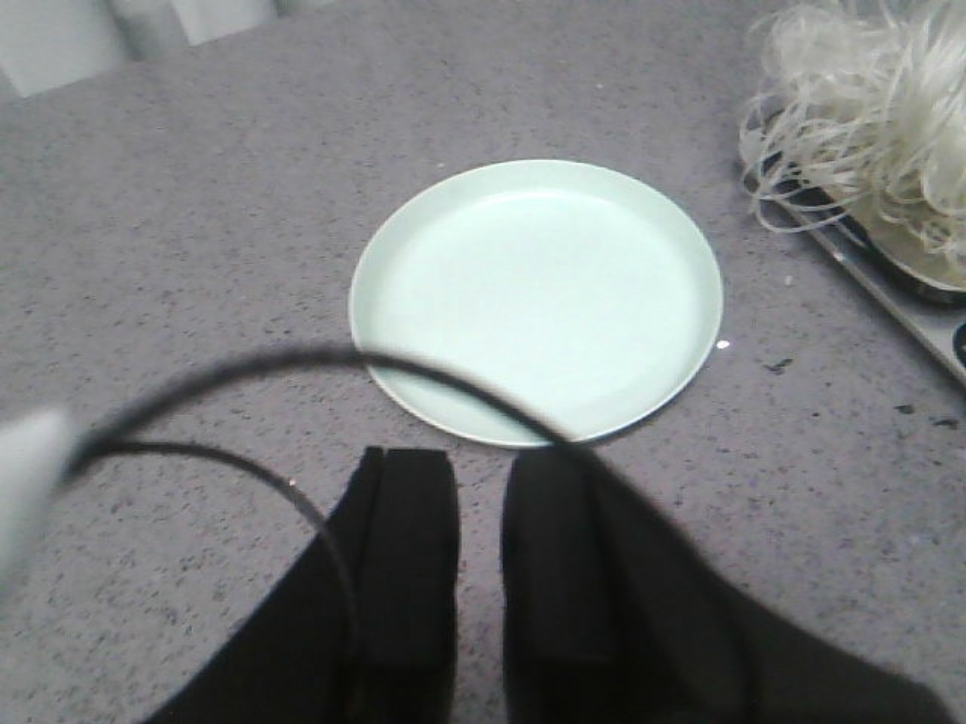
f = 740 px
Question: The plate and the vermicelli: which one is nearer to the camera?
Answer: The vermicelli.

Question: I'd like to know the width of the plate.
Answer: Around 19 centimetres.

